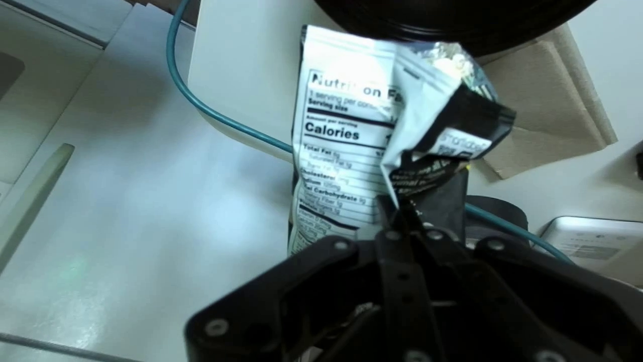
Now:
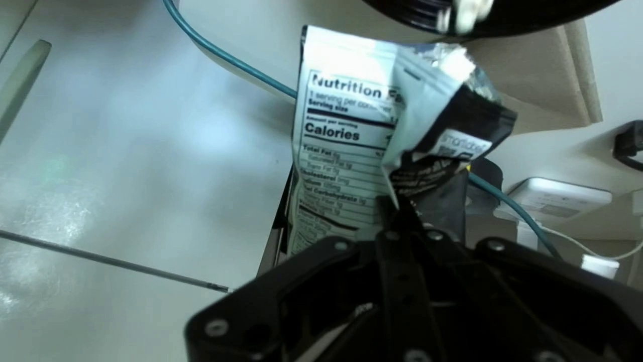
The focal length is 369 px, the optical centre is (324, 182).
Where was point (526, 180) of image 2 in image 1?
[553, 220]
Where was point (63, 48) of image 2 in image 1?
[84, 148]
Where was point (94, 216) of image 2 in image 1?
[107, 312]
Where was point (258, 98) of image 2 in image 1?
[269, 178]
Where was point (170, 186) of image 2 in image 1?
[184, 273]
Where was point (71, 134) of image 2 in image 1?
[88, 229]
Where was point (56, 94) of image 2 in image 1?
[76, 192]
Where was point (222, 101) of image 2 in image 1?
[234, 184]
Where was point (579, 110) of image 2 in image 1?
[590, 131]
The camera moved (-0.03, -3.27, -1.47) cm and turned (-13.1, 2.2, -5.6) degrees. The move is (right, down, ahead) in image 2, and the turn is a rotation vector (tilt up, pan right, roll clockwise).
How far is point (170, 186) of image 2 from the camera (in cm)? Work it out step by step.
Same point in image 1: (184, 273)
Lens distortion: small
Corrected for the turn = (184, 273) rotated by (13.1, -2.2, 5.6) degrees = (167, 173)
Shift in y = 173 − 186 = -13 px
Pixels from centre = 173 − 182 = -9 px
Depth = (focal length × move down − pixels from centre × move ahead) ÷ shift = (369 × (-3.27) − (-9) × (-1.47)) ÷ (-13) = (-1206.63 − 13.23) ÷ (-13) = -1219.86 ÷ (-13) = 93.8 cm
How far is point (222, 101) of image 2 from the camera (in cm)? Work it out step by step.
Same point in image 1: (234, 184)
Lens distortion: small
Corrected for the turn = (234, 184) rotated by (13.1, -2.2, 5.6) degrees = (220, 88)
Shift in y = 88 − 101 = -13 px
Pixels from centre = 88 − 182 = -94 px
Depth = (focal length × move down − pixels from centre × move ahead) ÷ shift = (369 × (-3.27) − (-94) × (-1.47)) ÷ (-13) = (-1206.63 − 138.18) ÷ (-13) = -1344.81 ÷ (-13) = 103.4 cm
